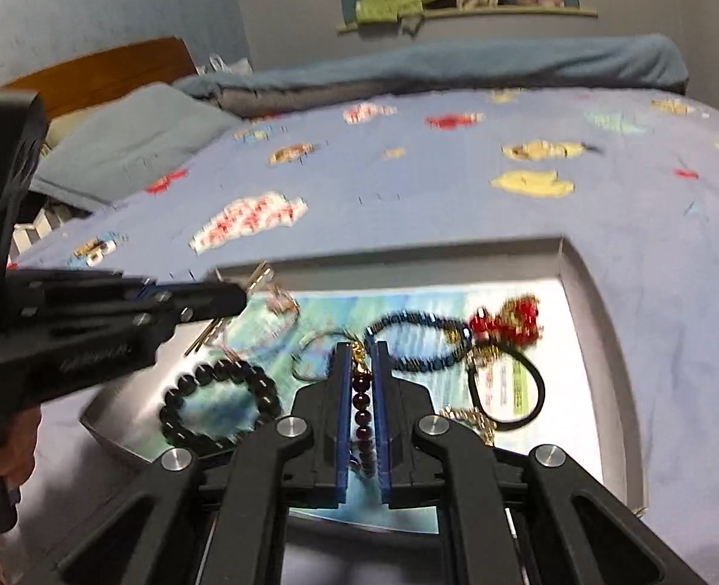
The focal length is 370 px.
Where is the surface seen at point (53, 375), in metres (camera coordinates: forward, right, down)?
(0.080, -0.091, 0.027)

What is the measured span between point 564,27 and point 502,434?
2360 millimetres

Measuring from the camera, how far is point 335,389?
0.097 meters

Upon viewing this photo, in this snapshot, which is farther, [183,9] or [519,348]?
[183,9]

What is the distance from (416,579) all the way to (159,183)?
853mm

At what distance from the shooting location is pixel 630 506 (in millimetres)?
87

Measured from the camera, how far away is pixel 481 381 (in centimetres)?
18.8

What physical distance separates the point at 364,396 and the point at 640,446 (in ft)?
0.341

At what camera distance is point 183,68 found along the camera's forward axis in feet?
4.677

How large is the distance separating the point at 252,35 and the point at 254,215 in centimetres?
229.1

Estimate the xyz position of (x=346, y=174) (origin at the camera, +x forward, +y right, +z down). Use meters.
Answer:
(0.534, -0.019, -0.176)

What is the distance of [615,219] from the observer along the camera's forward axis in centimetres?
28.1

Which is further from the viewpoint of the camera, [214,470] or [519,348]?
[519,348]

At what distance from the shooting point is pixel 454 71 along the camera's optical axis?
3.112ft

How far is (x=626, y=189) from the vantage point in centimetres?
32.0

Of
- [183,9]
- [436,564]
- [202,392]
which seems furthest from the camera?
[183,9]

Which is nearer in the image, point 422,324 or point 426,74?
point 422,324

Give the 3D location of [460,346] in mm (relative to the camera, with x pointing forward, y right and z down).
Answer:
(211, 59, 32)

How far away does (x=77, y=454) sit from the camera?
0.192m

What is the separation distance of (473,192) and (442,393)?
272mm

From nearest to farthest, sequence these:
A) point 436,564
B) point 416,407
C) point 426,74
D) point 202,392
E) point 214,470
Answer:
1. point 214,470
2. point 416,407
3. point 436,564
4. point 202,392
5. point 426,74

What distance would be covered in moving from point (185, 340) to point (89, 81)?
143.0 cm

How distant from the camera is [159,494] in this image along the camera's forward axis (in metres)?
0.056
